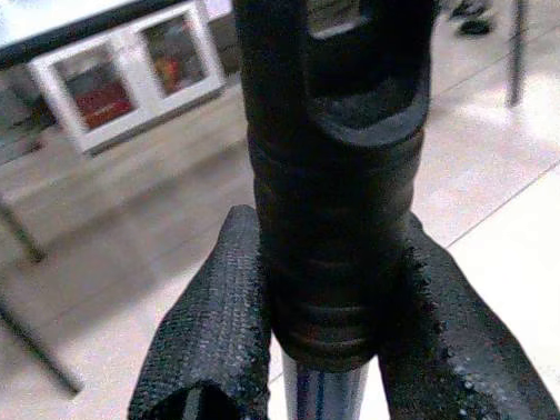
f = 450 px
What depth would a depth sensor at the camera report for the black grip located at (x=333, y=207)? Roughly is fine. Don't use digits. Six centimetres
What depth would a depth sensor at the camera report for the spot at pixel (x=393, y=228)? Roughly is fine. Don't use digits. Seven centimetres
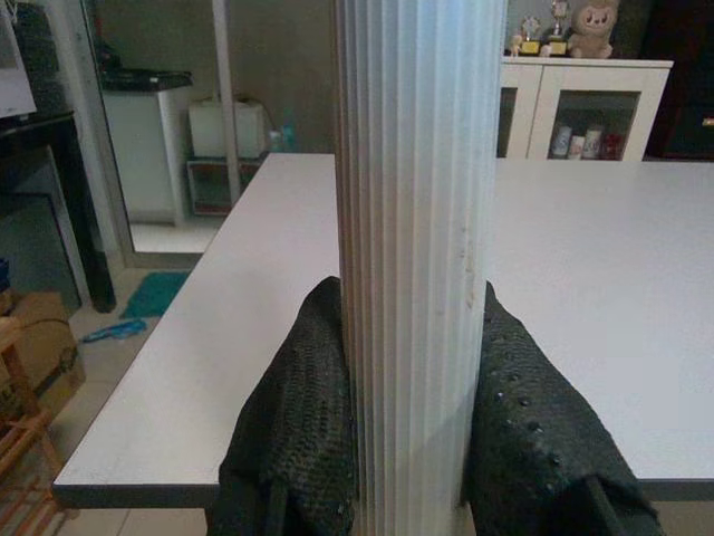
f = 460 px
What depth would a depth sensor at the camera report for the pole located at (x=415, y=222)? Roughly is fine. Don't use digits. Six centimetres
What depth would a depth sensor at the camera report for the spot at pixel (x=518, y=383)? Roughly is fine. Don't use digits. Six centimetres
